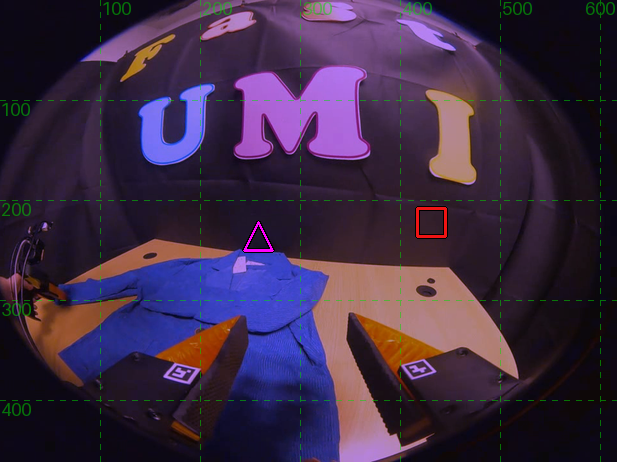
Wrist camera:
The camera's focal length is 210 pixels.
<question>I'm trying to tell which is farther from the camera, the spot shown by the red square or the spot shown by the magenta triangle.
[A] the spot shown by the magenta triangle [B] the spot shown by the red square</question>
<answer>A</answer>
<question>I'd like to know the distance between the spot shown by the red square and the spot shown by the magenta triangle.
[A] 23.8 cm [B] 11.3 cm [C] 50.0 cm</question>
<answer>C</answer>
